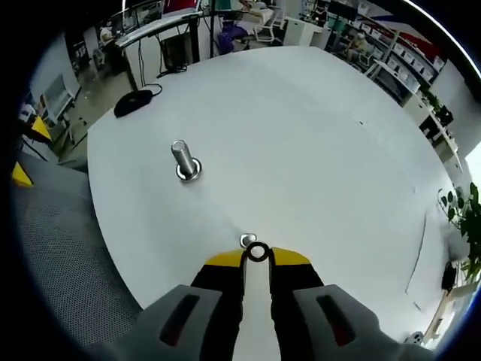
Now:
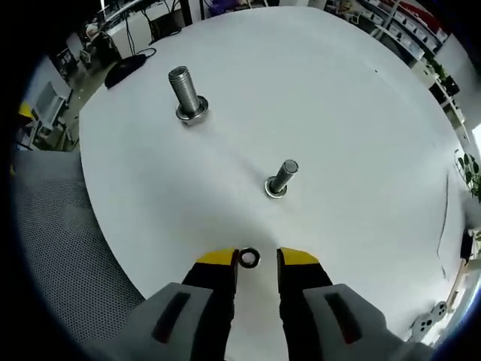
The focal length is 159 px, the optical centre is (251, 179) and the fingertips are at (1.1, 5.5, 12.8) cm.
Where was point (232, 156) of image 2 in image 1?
[218, 214]
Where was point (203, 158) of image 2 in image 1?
[195, 212]
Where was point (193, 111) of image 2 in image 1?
[190, 174]
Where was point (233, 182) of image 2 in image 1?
[217, 234]
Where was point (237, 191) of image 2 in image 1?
[220, 241]
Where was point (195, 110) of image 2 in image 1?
[192, 172]
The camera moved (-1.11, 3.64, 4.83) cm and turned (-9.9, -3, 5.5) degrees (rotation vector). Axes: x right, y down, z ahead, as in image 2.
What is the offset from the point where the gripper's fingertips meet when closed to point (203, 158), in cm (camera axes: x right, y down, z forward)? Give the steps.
In image 1: (195, 212)
Lens distortion: too large to triangulate
Depth: about 15.1 cm
Right of the camera: about -4.8 cm
Down from the camera: about -2.1 cm
From the fingertips = (right, down, depth) - fingertips = (-4.8, -2.1, 15.1) - (1.1, 5.5, 12.8) = (-5.9, -7.6, 2.3) cm
Between the fingers? no
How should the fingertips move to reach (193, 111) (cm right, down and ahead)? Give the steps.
In image 1: (190, 174)
Lens distortion: too large to triangulate
Depth: about 14.8 cm
Right of the camera: about -6.1 cm
Down from the camera: about -7.1 cm
From the fingertips = (right, down, depth) - fingertips = (-6.1, -7.1, 14.8) - (1.1, 5.5, 12.8) = (-7.2, -12.6, 2.0) cm
Between the fingers? no
